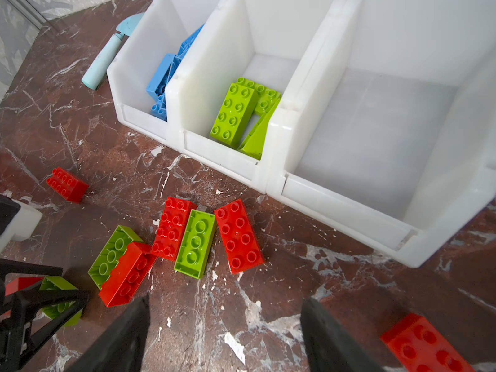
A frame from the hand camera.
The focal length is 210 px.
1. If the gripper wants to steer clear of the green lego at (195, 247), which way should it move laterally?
right
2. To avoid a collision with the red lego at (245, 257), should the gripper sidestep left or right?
left
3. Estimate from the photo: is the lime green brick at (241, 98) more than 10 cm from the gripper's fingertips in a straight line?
yes
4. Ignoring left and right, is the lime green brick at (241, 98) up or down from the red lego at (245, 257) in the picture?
up
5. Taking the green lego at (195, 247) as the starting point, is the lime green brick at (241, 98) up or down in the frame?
up
